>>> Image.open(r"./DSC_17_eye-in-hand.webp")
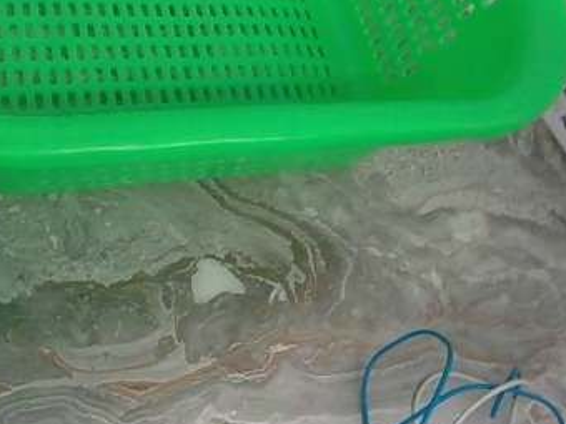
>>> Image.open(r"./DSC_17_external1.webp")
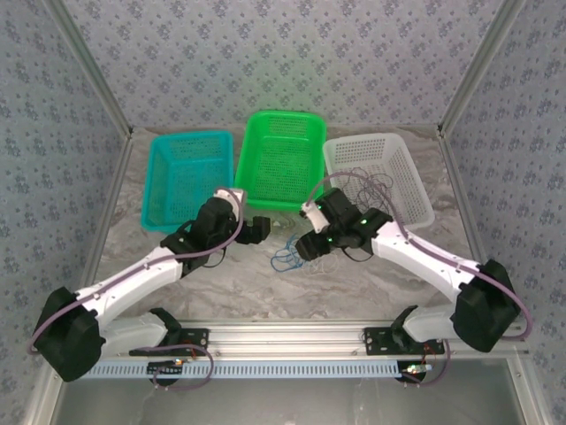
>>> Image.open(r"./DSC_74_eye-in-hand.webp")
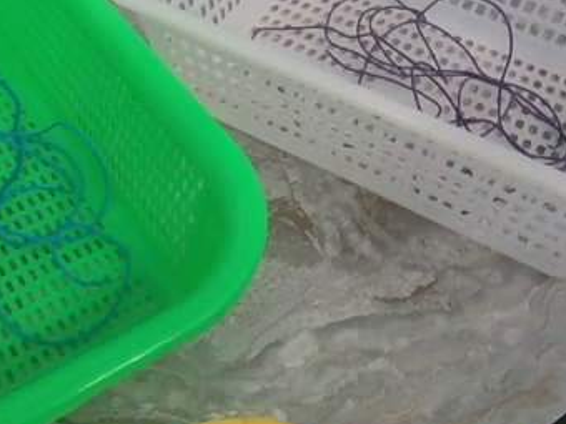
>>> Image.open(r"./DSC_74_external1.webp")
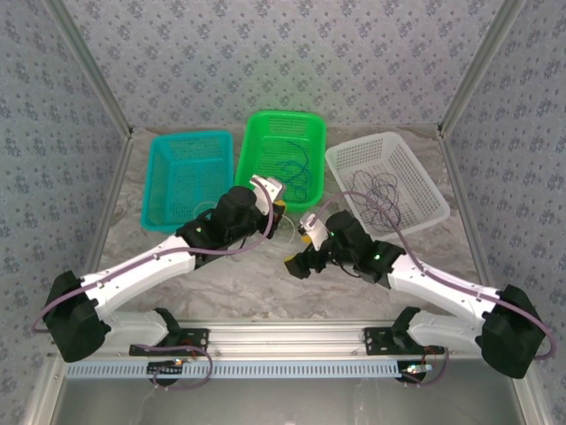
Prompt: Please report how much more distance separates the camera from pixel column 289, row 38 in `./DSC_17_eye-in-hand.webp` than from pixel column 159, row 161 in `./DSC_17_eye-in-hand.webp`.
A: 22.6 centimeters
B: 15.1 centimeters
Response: B

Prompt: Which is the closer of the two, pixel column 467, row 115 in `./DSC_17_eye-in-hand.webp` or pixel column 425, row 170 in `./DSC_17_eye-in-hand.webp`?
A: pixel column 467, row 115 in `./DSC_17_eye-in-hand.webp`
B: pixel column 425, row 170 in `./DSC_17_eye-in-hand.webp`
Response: A

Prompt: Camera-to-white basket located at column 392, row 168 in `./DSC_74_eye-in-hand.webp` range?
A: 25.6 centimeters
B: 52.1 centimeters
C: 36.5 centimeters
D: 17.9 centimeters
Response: C

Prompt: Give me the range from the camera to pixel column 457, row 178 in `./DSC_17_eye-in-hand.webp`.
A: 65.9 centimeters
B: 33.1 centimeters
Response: B

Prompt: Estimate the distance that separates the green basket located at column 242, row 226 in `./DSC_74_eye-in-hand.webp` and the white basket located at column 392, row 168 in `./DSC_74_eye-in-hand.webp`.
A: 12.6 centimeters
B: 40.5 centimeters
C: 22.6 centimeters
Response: A

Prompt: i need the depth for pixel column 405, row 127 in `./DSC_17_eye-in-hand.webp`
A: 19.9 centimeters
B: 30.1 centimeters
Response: A

